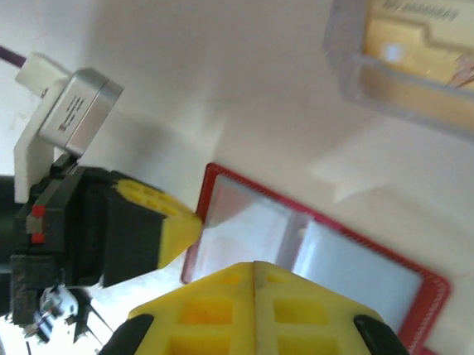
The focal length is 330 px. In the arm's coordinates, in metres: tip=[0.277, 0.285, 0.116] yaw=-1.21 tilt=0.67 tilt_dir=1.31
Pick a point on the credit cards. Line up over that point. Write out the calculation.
Credit cards: pixel (437, 34)
Going straight down, the gripper lands at: (353, 209)
Error right in the picture: about 0.039 m
Error up in the picture: about 0.078 m
Picture right, in the arm's axes = (cos(yaw), sin(yaw)) = (cos(-1.21), sin(-1.21)) = (0.353, -0.936)
Picture up, in the arm's axes = (-sin(yaw), cos(yaw)) = (0.936, 0.353)
Move = error right * picture right + error up * picture up = 0.039 * (0.353, -0.936) + 0.078 * (0.936, 0.353) = (0.087, -0.009) m
Goal = tip + move = (0.277, 0.285) + (0.087, -0.009) = (0.364, 0.276) m
Length of the move = sqrt(0.087^2 + (-0.009)^2) = 0.087 m
Already lined up (within 0.02 m)? 0.087 >= 0.02, so no
